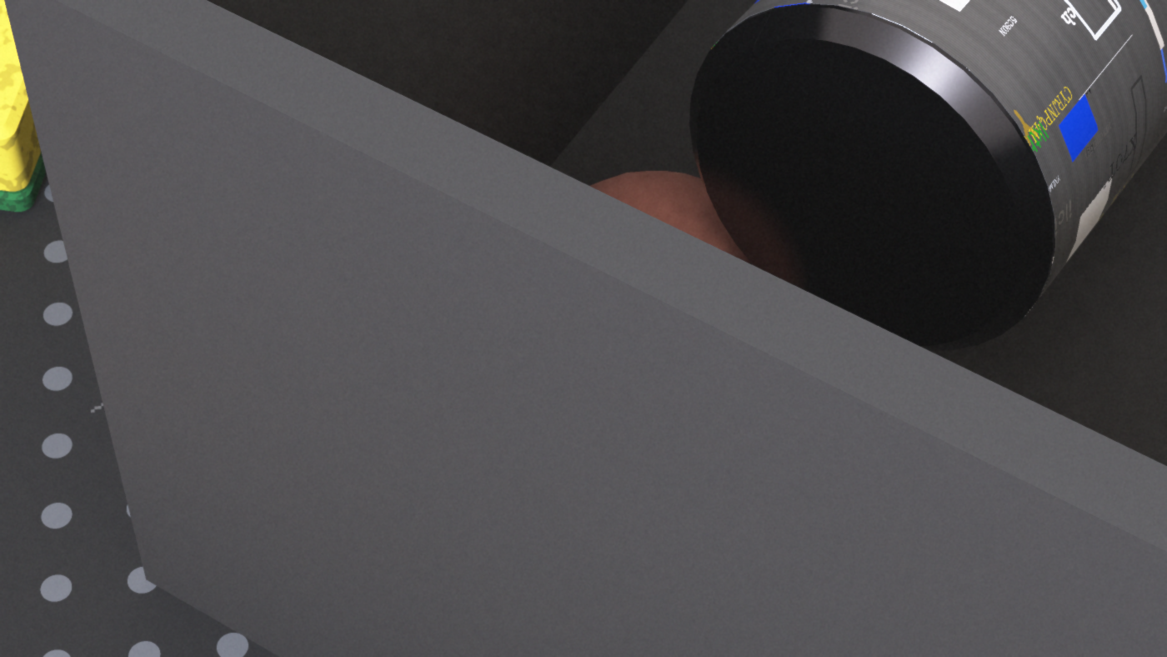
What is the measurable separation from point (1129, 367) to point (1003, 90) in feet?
0.402

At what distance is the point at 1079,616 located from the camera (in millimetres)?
336

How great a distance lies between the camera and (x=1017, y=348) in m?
0.541

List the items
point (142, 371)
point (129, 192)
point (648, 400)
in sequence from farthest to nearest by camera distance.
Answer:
point (142, 371), point (129, 192), point (648, 400)

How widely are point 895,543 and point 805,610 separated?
0.100ft

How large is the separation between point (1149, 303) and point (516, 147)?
139mm

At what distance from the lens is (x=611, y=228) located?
13.57 inches

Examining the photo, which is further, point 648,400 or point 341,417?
point 341,417

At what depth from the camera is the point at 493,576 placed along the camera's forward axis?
1.385 ft

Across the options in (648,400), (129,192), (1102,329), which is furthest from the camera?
(1102,329)

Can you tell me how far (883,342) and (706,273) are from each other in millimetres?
25

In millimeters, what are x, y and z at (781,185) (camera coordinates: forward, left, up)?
(468, -36, 26)

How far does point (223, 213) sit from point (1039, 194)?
142mm

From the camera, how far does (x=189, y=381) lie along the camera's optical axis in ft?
1.423

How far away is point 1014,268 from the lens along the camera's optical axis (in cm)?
44.7

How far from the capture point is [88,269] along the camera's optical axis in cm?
42.5

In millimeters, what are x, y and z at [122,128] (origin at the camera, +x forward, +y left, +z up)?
(385, 69, 30)

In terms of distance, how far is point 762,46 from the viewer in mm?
450

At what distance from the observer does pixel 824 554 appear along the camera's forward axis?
1.181 ft

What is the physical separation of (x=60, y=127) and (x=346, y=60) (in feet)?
0.246

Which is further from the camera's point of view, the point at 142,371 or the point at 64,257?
the point at 64,257

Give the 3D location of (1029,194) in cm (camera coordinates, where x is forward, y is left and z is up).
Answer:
(43.8, -7.6, 2.3)

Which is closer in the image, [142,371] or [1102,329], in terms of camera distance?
[142,371]
